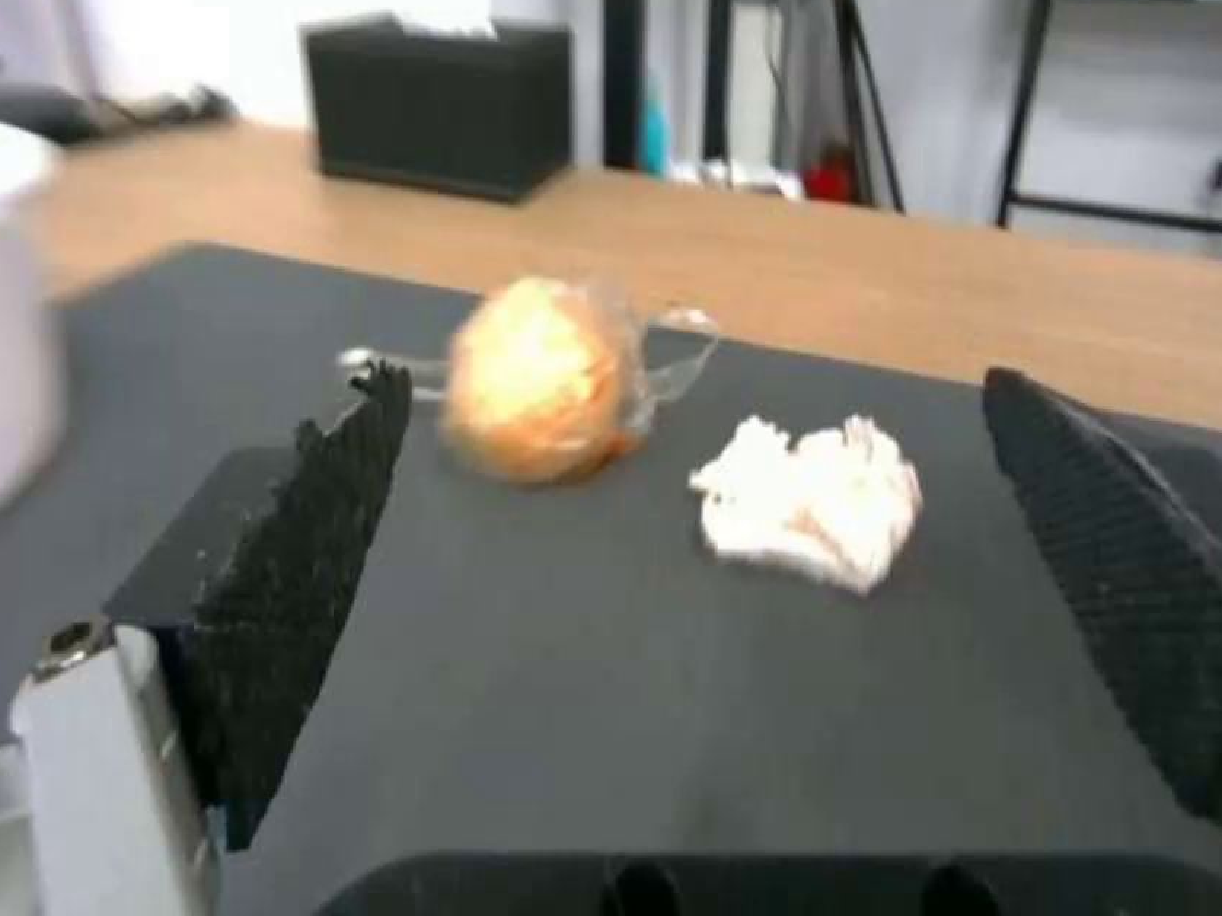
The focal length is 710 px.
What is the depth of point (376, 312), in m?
0.425
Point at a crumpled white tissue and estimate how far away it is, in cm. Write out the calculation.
Pixel: (811, 520)
Opposite edges: (704, 463), (917, 519)
Apparent size = √((917 − 704)² + (519 − 463)²) = 220 px
True size ≈ 8.9 cm
Distance from the camera = focal length × true size / apparent size = 710 × 8.9 / 220 = 28.7 cm
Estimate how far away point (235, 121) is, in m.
0.774
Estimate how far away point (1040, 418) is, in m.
0.114
